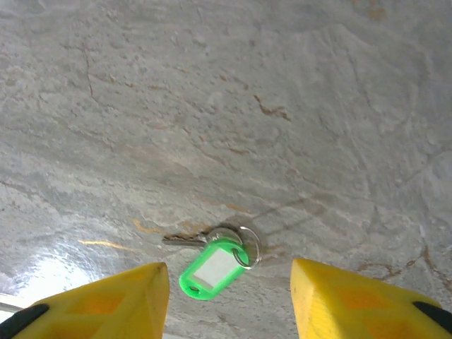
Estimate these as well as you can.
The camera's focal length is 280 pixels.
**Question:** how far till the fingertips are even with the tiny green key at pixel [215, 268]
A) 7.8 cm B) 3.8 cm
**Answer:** B

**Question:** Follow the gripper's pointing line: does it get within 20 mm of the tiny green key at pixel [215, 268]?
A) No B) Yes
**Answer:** A

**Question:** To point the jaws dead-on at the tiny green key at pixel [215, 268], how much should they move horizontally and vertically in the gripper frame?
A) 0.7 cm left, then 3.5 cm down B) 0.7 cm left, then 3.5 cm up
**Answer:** A

